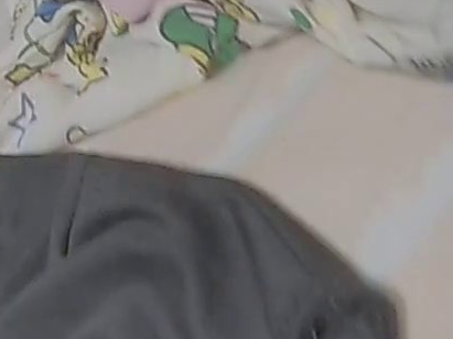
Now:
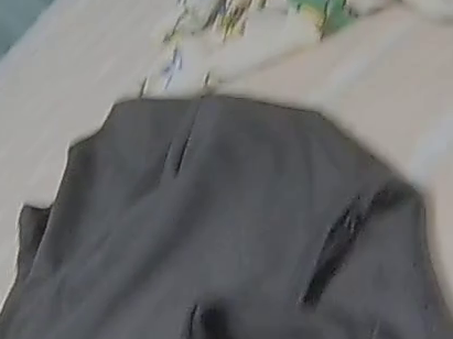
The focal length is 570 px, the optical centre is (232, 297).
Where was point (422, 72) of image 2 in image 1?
[352, 133]
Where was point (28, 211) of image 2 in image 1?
out of view
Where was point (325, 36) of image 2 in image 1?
[211, 76]
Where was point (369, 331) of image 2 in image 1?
out of view
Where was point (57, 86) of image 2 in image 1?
out of view
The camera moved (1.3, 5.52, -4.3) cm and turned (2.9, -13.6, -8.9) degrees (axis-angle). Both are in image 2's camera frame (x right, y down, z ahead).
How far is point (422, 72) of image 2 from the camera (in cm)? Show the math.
In image 1: (352, 133)
Lens distortion: too large to triangulate
Depth ≈ 21.5 cm
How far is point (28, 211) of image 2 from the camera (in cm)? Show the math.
In image 1: out of view, so can't triangulate
Depth ≈ 38.1 cm
